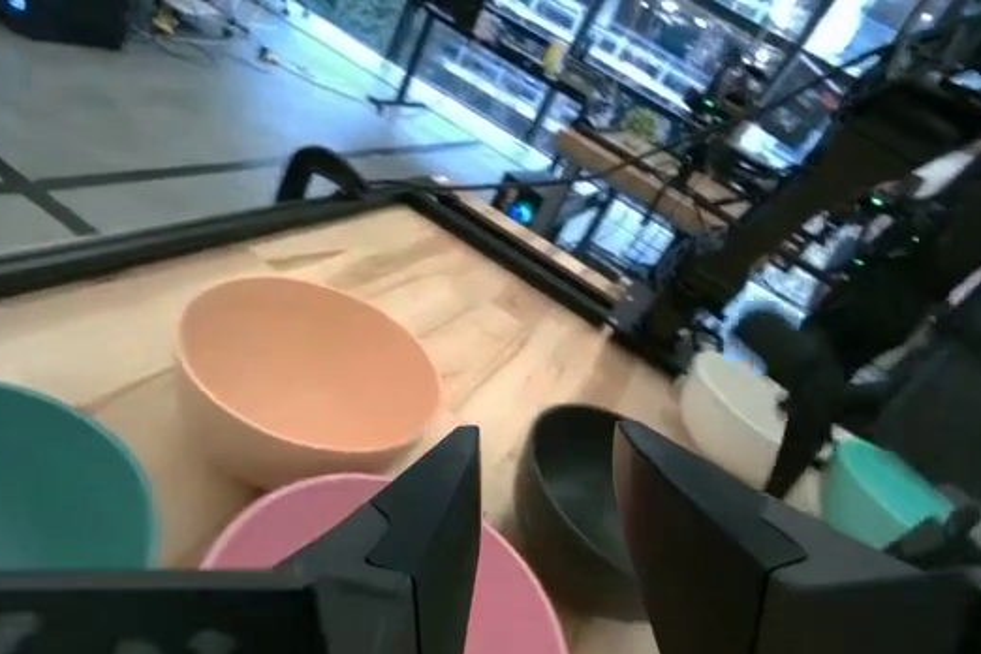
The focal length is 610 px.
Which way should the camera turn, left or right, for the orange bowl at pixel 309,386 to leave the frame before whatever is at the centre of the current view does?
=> right
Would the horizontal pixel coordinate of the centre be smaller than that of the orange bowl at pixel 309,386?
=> no
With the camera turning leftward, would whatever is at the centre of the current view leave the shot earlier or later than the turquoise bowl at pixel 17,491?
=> earlier
